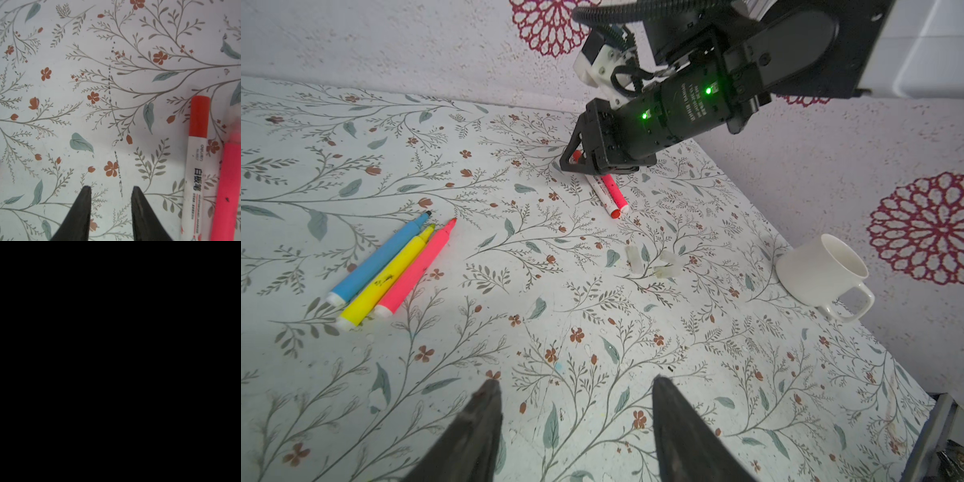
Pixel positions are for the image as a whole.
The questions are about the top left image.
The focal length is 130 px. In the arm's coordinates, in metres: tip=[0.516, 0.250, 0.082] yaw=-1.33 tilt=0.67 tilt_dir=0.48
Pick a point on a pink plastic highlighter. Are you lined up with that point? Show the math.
Pink plastic highlighter: at (230, 177)
Going straight down, the gripper lands at: (119, 175)
Offset right in the picture ≈ 0.105 m
Offset up in the picture ≈ 0.003 m
Picture right, in the arm's axes = (cos(yaw), sin(yaw)) = (cos(-1.33), sin(-1.33)) = (0.238, -0.971)
Picture up, in the arm's axes = (-sin(yaw), cos(yaw)) = (0.971, 0.238)
Move = offset right · picture right + offset up · picture up = 0.105 · (0.238, -0.971) + 0.003 · (0.971, 0.238) = (0.028, -0.101) m
Goal = tip + move = (0.516, 0.250) + (0.028, -0.101) = (0.544, 0.149) m
Distance to move = √(0.028² + (-0.101)²) = 0.105 m
Lined up (within 0.02 m)? 0.105 ≥ 0.02, so no
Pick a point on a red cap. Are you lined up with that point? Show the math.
Red cap: at (199, 116)
Going straight down, the gripper lands at: (119, 175)
Offset right in the picture ≈ 0.082 m
Offset up in the picture ≈ 0.056 m
Picture right, in the arm's axes = (cos(yaw), sin(yaw)) = (cos(-1.33), sin(-1.33)) = (0.238, -0.971)
Picture up, in the arm's axes = (-sin(yaw), cos(yaw)) = (0.971, 0.238)
Move = offset right · picture right + offset up · picture up = 0.082 · (0.238, -0.971) + 0.056 · (0.971, 0.238) = (0.074, -0.066) m
Goal = tip + move = (0.516, 0.250) + (0.074, -0.066) = (0.590, 0.184) m
Distance to move = √(0.074² + (-0.066)²) = 0.099 m
Lined up (within 0.02 m)? 0.099 ≥ 0.02, so no
